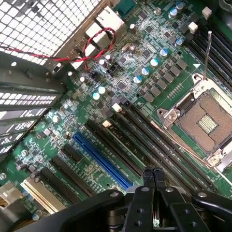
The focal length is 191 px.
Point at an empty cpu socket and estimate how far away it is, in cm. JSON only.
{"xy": [209, 123], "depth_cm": 21.8}
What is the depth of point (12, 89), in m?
0.138
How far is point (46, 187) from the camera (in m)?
0.232
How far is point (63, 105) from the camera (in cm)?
22.5
